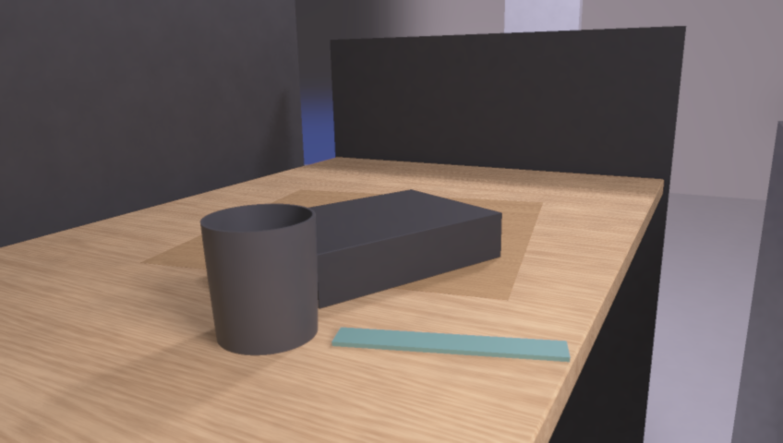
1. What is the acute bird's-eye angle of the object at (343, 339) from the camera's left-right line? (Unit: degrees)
10
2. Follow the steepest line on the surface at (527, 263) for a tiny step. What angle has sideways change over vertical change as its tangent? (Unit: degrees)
90
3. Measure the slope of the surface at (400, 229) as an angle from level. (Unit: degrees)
0
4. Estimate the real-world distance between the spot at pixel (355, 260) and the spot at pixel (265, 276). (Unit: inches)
5
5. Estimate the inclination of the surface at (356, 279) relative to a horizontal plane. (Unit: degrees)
90
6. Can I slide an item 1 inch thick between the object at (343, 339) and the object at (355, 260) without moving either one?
yes
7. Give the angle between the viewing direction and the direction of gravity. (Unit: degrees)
75
